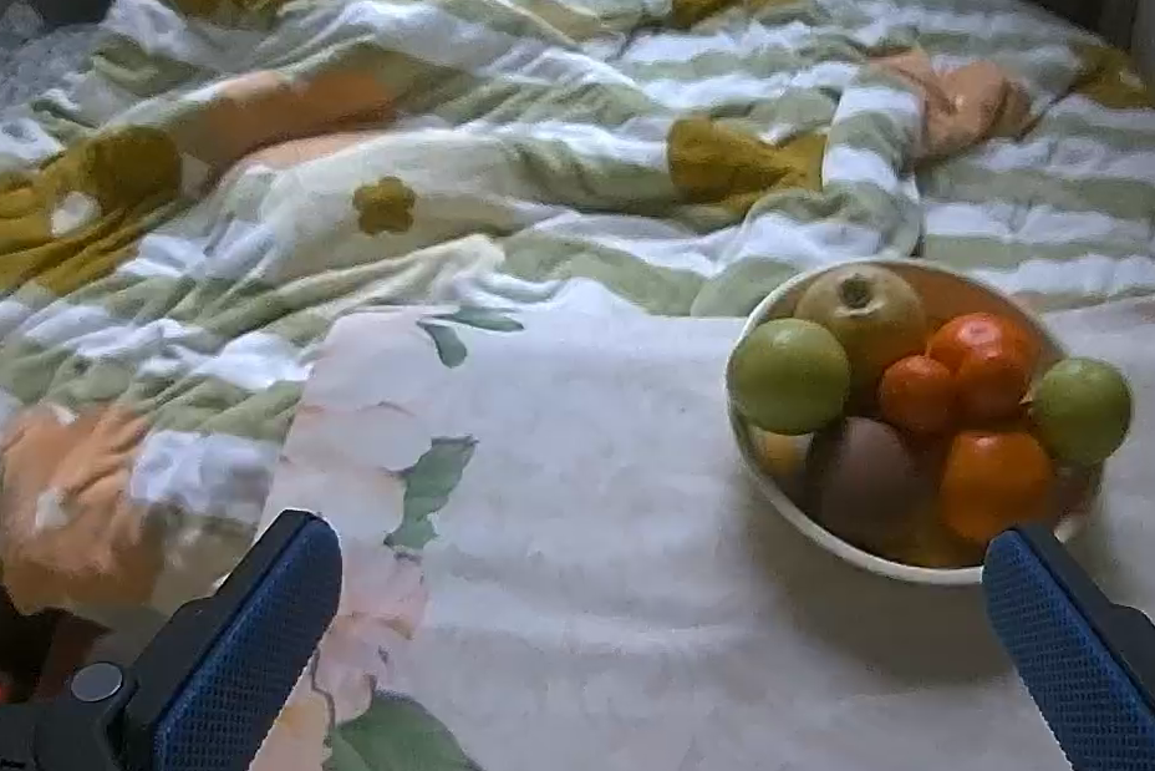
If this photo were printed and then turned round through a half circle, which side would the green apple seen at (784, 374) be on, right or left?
left
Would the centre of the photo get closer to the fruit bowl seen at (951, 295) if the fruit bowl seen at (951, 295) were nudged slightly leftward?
yes
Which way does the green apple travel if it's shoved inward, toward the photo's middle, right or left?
left
